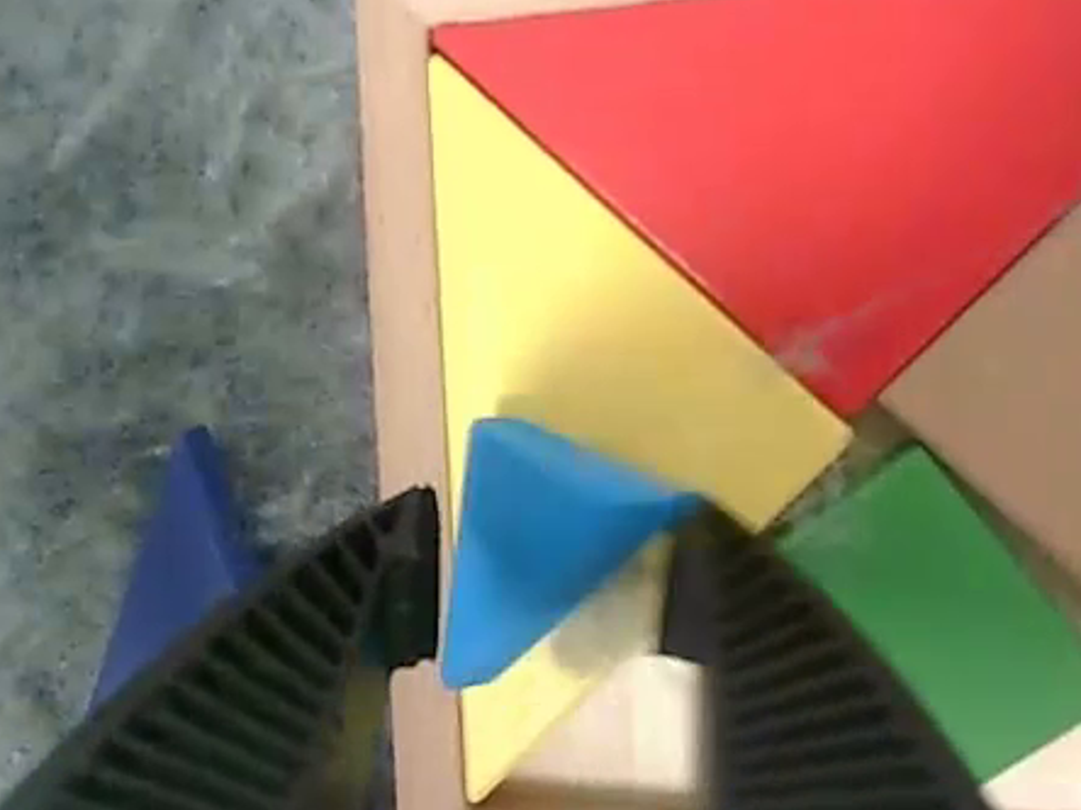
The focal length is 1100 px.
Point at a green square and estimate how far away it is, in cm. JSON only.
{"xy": [938, 614], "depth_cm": 13.5}
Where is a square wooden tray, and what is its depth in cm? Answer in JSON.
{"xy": [385, 332], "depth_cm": 15.7}
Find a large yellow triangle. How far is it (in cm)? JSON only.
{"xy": [573, 341], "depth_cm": 14.6}
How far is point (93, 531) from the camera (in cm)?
18.9
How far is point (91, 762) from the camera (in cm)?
8.5
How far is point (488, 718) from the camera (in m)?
0.154
